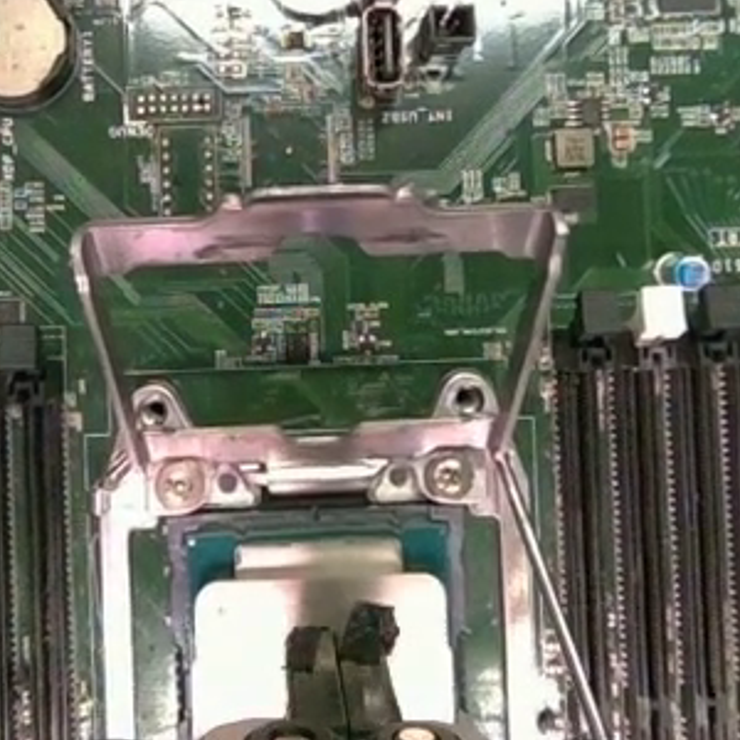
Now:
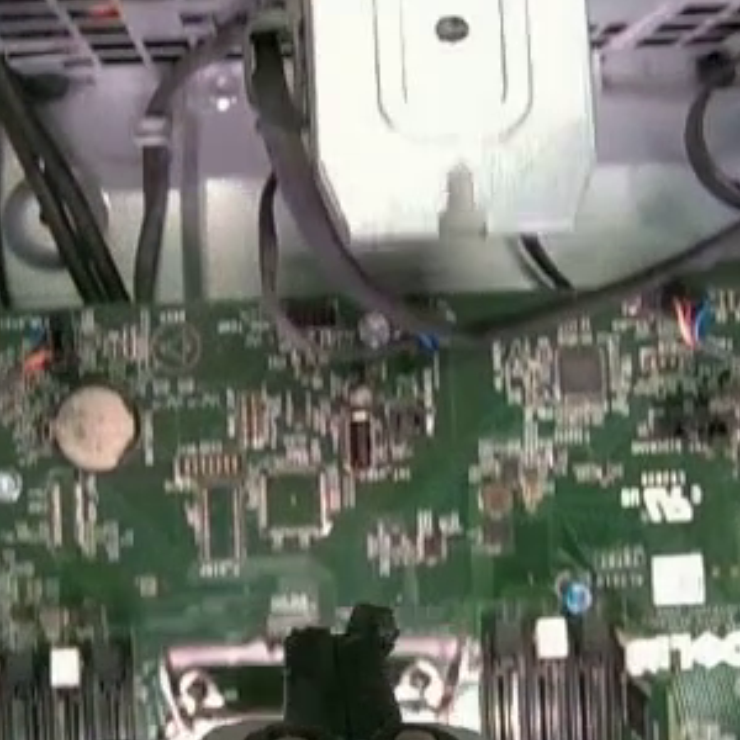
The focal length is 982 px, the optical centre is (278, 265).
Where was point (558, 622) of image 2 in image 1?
[671, 290]
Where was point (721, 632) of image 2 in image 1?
out of view
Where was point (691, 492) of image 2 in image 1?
out of view
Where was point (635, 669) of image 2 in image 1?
out of view
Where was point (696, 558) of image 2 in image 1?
out of view
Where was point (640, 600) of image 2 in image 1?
out of view
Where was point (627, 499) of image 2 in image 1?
out of view
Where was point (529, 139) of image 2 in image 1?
out of view
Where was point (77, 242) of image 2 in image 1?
out of view
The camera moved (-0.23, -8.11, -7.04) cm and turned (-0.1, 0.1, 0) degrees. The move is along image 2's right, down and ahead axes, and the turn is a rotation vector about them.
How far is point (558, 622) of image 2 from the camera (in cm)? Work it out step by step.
Match in image 1: (671, 290)
Lens distortion: small
Corrected for the turn = (671, 290) rotated by (0.1, -0.1, 0) degrees = (669, 288)
Disparity in y = 288 - 622 = -334 px
Pixels from centre = 288 - 265 = 23 px
Depth = (focal length * move down - pixels from centre * move ahead) / disparity = (982 * (-8.11) - 23 * (-7.04)) / (-334) = (-7964.02 - (-161.92)) / (-334) = -7802.1 / (-334) = 23.4 cm
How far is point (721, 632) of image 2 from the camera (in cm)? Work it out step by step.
Match in image 1: out of view, so can't triangulate
Depth ≈ 24.8 cm
